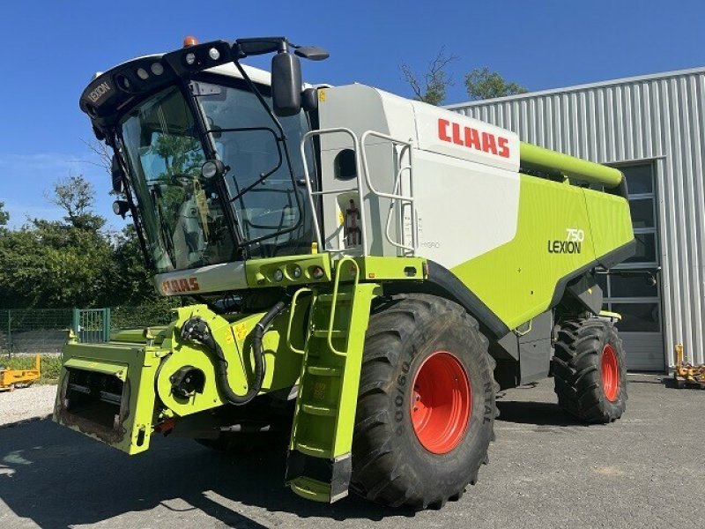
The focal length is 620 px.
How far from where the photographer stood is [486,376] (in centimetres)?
459

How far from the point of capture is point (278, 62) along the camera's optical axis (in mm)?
3959

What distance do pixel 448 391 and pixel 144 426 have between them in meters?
2.14

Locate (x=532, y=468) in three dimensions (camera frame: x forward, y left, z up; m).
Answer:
(5.10, -1.48, -1.67)

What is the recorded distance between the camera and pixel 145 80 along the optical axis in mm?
4512

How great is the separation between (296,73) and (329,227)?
121 centimetres

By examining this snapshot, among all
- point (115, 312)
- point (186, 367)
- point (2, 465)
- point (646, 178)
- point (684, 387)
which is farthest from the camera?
point (115, 312)

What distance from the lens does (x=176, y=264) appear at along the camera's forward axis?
17.1ft

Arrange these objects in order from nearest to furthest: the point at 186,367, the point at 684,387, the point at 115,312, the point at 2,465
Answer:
the point at 186,367 < the point at 2,465 < the point at 684,387 < the point at 115,312

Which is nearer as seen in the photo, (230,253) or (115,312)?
(230,253)

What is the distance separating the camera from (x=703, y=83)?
10570 millimetres

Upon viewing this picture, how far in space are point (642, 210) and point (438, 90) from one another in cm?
2502

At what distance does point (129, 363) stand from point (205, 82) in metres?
2.10

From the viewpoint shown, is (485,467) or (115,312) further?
(115,312)

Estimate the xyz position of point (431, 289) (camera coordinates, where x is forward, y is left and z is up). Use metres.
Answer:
(4.80, -0.61, -0.19)

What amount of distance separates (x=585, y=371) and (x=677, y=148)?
6124 mm

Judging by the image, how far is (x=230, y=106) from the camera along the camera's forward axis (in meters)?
4.63

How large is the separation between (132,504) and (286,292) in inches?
76.0

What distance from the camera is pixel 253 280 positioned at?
4457 millimetres

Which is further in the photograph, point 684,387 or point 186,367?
point 684,387

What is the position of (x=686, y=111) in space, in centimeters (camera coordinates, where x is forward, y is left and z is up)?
(1072, -577, 264)

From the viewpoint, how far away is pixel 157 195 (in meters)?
5.13

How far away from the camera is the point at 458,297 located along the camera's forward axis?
193 inches
